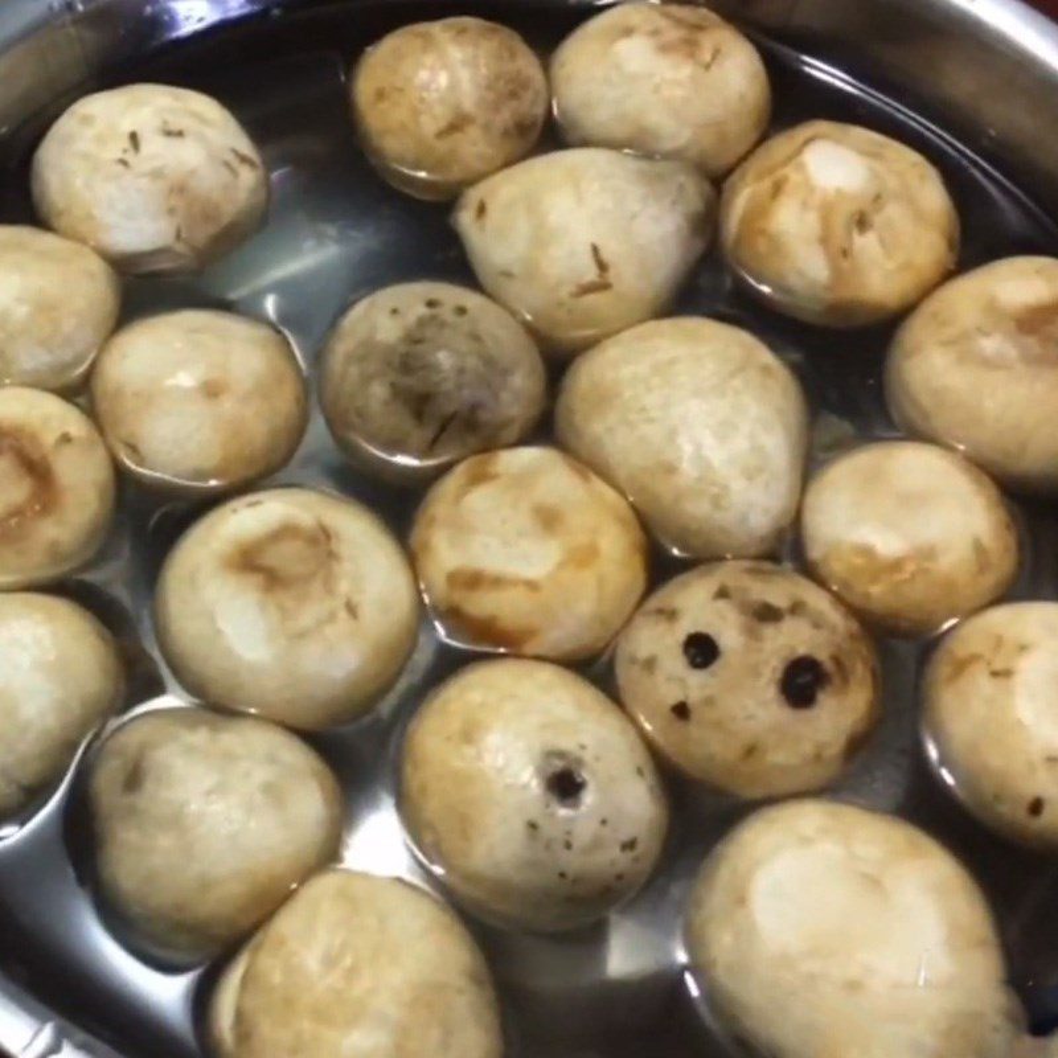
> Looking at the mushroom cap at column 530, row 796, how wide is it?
40 millimetres
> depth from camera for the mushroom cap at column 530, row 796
332 millimetres
